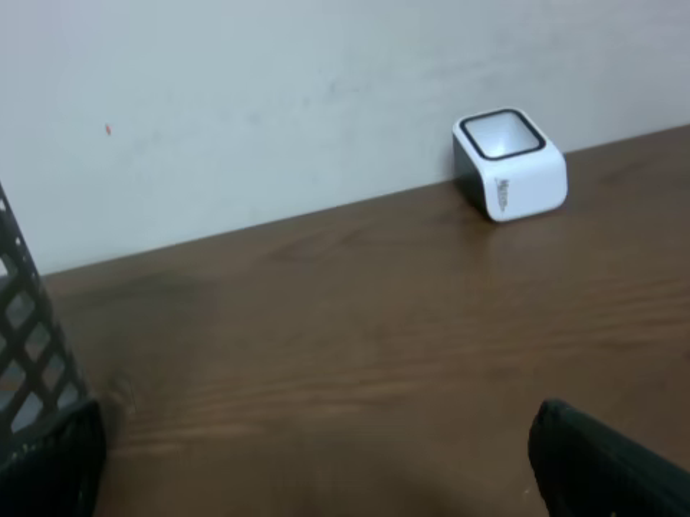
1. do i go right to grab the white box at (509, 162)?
Yes.
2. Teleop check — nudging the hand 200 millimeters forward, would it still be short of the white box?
Yes.
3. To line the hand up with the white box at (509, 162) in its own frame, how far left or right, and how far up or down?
Right by 194 millimeters, down by 49 millimeters.
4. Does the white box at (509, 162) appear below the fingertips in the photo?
No.
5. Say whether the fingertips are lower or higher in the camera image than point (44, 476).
Higher.
